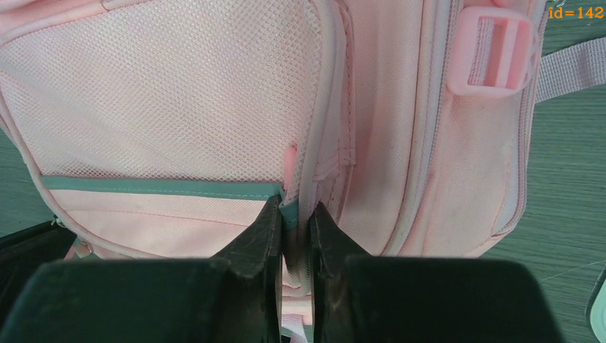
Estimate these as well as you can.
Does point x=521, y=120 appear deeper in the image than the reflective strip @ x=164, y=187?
nope
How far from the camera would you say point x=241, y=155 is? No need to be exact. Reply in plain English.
Measured from the camera, point x=241, y=155 is 6 inches away.
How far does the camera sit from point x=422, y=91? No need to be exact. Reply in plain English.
From the lens, point x=422, y=91 is about 5 inches away.
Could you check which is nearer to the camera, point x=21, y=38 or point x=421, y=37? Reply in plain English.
Checking point x=21, y=38 against point x=421, y=37, the one with less depth is point x=421, y=37.
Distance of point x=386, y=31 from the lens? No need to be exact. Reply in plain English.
The estimated depth of point x=386, y=31 from the camera is 5 inches.
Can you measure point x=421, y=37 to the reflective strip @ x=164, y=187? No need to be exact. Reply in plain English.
The reflective strip @ x=164, y=187 lies at a distance from point x=421, y=37 of about 6 inches.
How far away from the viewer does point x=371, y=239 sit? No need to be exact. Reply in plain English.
Seen from the camera, point x=371, y=239 lies at a depth of 6 inches.
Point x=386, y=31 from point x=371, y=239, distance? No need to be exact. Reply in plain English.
Taking depth into account, point x=386, y=31 and point x=371, y=239 are 4 inches apart.
